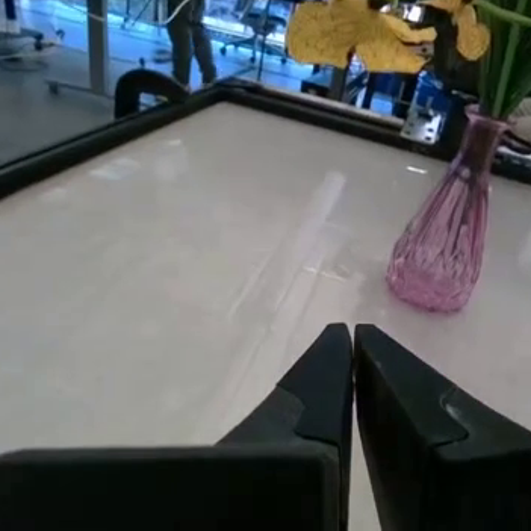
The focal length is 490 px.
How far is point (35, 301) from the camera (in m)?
0.307
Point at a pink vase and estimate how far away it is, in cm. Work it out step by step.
Position in the image: (437, 253)
Opposite edges: (421, 307), (484, 116)
Apparent size = sqrt((484 - 421)^2 + (307 - 116)^2) = 201 px
Actual size: about 14.5 cm
Depth = focal length * actual size / apparent size = 490 * 14.5 / 201 = 35.3 cm
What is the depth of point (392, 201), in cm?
55.3
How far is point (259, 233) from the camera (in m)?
0.433
